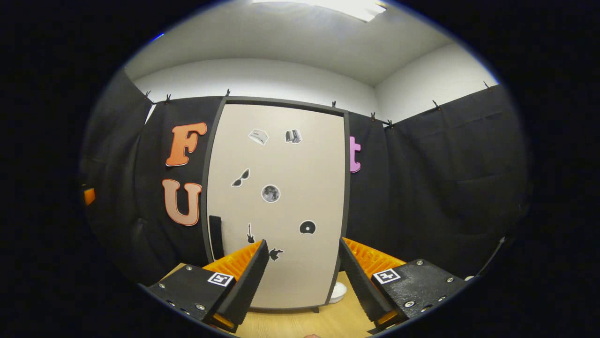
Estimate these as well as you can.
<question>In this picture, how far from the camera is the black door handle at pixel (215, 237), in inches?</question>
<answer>12.8 in</answer>
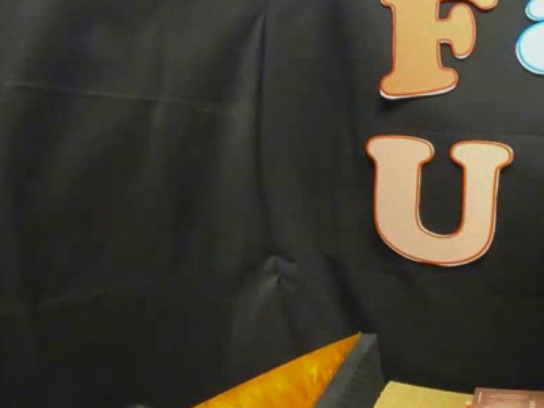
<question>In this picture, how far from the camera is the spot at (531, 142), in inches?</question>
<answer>28.2 in</answer>
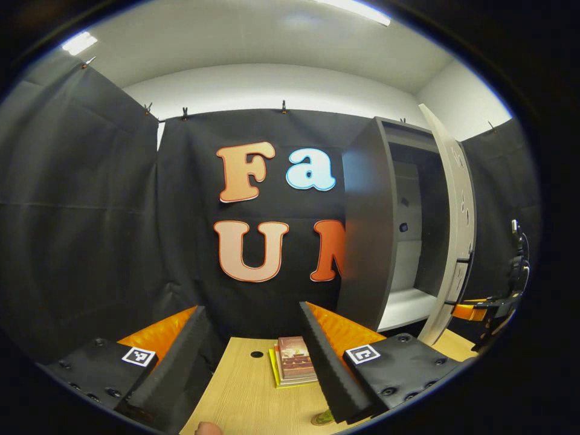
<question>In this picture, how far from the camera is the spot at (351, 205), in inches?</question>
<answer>26.7 in</answer>
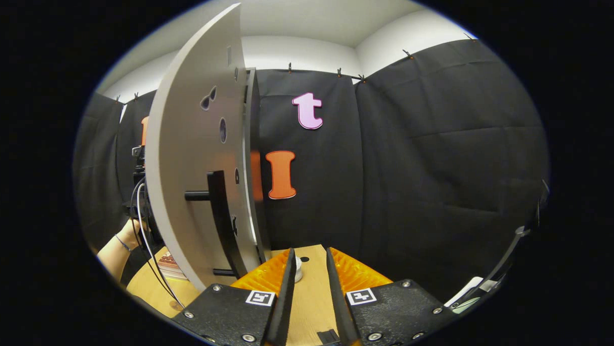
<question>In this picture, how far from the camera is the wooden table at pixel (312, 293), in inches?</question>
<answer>19.2 in</answer>
